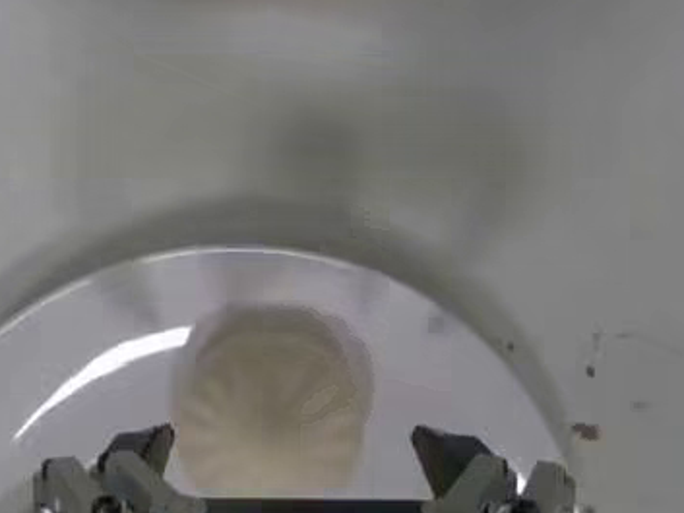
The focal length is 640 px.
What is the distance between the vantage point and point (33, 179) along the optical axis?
261 mm

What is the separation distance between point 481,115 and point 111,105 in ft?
0.557

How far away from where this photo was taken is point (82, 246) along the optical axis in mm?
264

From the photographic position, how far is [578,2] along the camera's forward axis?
32.5cm

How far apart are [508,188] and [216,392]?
16.5 centimetres

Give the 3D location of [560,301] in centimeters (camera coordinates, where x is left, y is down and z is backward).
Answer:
(-10.2, 2.2, -31.4)

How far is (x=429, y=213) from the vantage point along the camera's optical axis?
30.1 cm

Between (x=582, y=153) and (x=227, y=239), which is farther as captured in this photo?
(x=582, y=153)

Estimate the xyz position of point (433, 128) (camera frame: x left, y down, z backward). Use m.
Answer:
(-0.041, -0.059, -0.304)

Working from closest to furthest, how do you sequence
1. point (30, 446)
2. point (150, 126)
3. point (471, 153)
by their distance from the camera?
point (30, 446), point (150, 126), point (471, 153)

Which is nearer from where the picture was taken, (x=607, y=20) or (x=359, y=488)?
(x=359, y=488)

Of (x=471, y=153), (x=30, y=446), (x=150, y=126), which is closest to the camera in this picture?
(x=30, y=446)

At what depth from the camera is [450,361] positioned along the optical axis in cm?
27.3

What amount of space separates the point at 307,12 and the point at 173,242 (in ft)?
0.397

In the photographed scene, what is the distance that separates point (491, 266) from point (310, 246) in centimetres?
8.6

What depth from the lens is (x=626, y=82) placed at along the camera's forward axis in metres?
0.328

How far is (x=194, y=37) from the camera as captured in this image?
0.923 feet

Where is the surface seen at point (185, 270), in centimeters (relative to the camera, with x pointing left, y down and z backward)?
(6.3, 0.5, -24.9)

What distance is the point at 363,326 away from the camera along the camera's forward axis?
26.9 cm

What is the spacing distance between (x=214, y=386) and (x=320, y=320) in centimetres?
5.3

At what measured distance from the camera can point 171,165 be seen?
0.275 metres
